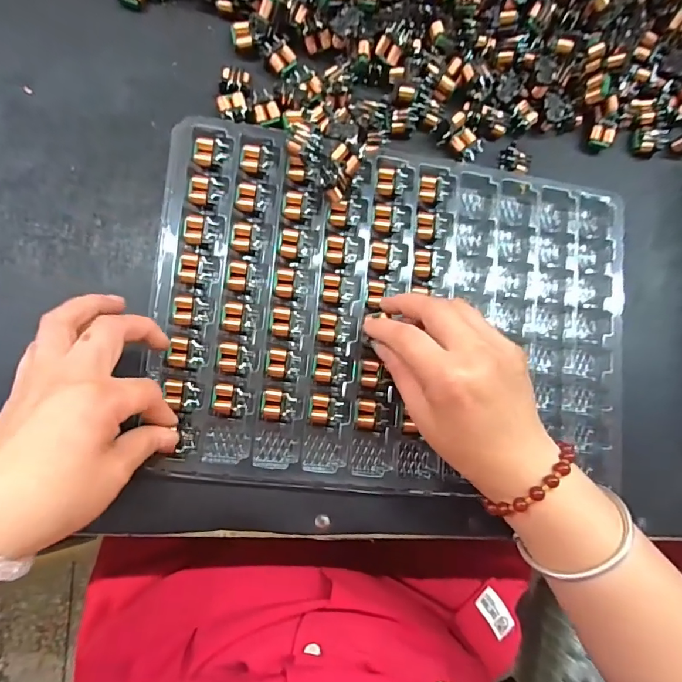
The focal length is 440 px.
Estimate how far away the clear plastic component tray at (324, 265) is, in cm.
31.5
